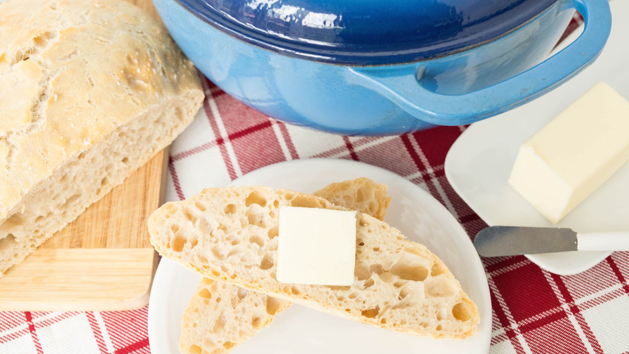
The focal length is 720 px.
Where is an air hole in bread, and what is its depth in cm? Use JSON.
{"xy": [409, 269], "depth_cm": 35.8}
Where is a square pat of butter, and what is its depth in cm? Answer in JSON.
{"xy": [316, 246], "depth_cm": 33.9}
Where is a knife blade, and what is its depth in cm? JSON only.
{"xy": [524, 240], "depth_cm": 37.5}
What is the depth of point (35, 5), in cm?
41.1
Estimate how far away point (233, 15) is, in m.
0.31
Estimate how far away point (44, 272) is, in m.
0.39
